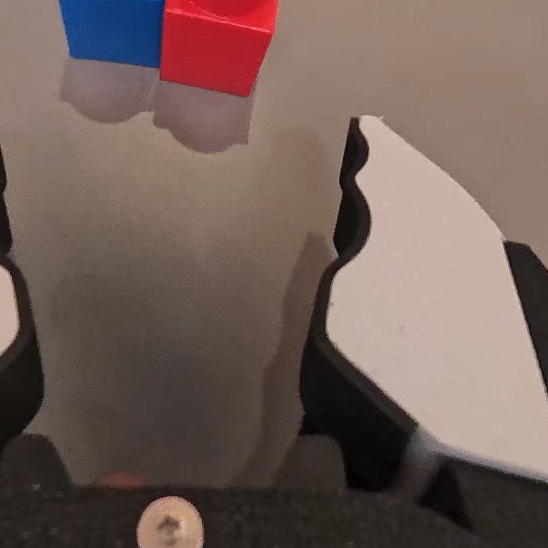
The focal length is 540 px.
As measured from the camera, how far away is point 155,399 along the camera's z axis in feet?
0.51

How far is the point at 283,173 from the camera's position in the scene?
0.18m

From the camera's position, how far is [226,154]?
173 mm

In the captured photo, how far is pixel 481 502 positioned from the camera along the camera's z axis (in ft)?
0.22

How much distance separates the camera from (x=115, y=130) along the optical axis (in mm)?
165

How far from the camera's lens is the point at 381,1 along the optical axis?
197mm

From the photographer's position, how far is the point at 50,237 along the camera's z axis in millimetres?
155
